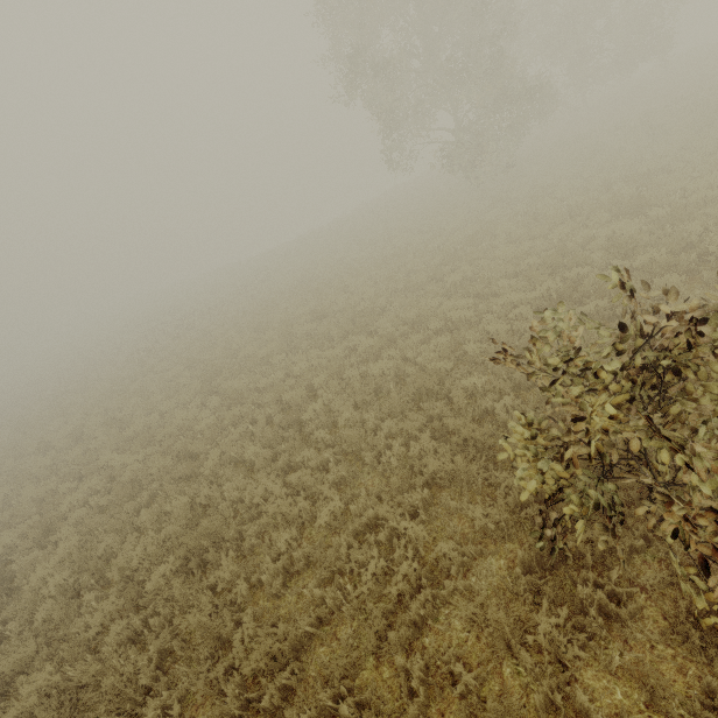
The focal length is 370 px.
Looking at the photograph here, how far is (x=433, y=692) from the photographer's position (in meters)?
3.85

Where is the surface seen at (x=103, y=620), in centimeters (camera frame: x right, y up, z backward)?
(-416, -425, -596)

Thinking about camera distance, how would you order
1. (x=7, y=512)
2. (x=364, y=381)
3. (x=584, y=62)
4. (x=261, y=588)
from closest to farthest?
(x=261, y=588)
(x=364, y=381)
(x=7, y=512)
(x=584, y=62)

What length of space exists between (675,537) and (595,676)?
2.01 m

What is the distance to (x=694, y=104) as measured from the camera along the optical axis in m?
16.5

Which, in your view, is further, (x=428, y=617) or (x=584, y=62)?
(x=584, y=62)

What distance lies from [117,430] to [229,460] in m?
7.06

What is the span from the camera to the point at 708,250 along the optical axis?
25.7 ft

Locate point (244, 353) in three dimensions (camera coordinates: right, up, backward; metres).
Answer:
(-4.45, 0.20, -14.43)

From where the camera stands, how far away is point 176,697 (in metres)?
4.71

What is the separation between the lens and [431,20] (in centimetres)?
2024

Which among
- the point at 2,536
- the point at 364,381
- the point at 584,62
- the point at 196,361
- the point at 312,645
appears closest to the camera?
the point at 312,645

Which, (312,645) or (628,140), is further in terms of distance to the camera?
(628,140)

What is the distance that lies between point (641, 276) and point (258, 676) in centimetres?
976

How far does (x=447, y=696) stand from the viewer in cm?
378

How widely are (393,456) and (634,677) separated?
3.82m

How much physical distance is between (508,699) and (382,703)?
1.27 m

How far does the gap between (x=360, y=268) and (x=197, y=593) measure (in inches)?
580

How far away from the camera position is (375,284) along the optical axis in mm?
16049

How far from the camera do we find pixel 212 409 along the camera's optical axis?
11.6m

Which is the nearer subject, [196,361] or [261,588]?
[261,588]

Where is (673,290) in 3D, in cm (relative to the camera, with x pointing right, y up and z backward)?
(248, 54, -298)

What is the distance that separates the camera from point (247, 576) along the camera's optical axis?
589 cm
